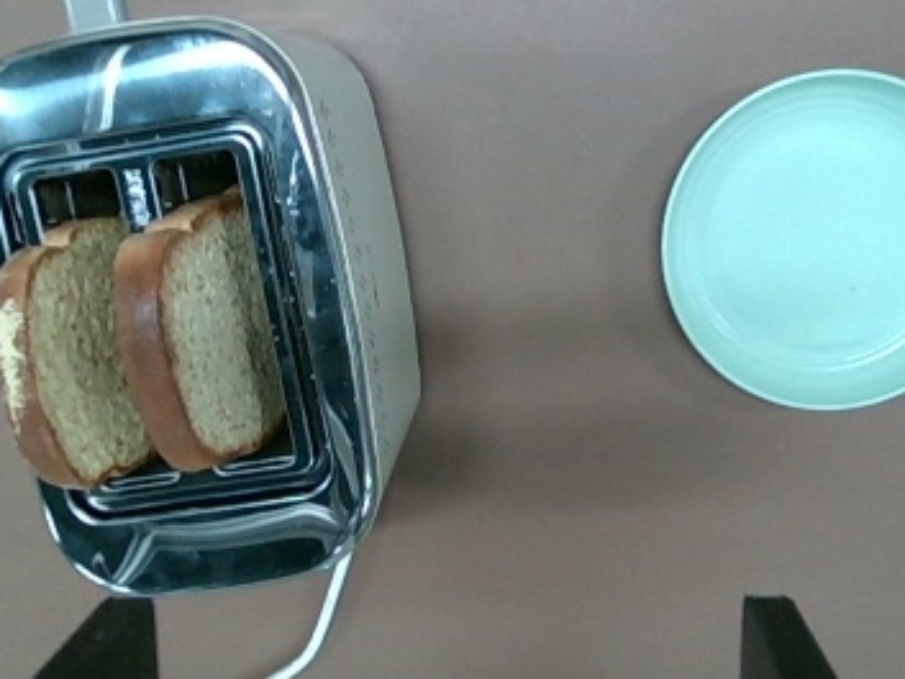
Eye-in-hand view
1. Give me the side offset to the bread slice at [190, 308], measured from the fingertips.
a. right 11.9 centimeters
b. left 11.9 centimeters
b
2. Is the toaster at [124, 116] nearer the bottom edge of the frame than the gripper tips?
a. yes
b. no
b
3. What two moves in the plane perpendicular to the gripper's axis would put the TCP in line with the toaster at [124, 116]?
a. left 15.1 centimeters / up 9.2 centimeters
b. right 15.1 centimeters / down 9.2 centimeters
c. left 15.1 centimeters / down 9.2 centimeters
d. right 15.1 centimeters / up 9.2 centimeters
a
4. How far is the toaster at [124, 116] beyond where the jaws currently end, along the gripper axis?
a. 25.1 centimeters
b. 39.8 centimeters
a
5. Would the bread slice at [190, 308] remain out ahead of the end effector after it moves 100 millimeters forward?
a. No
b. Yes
b
